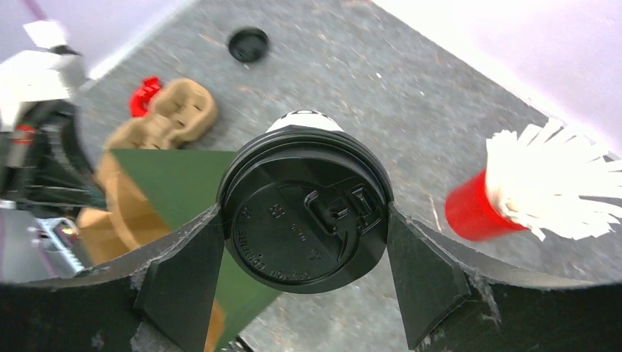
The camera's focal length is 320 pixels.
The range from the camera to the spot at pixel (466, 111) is 25.4 in.
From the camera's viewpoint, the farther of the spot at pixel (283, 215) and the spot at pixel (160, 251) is the spot at pixel (283, 215).
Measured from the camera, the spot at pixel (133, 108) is 26.0 in away.
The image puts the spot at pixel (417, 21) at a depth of 28.2 in.
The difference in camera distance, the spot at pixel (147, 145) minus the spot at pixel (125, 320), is 21.2 in.
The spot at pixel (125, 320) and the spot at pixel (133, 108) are 27.7 in apart.
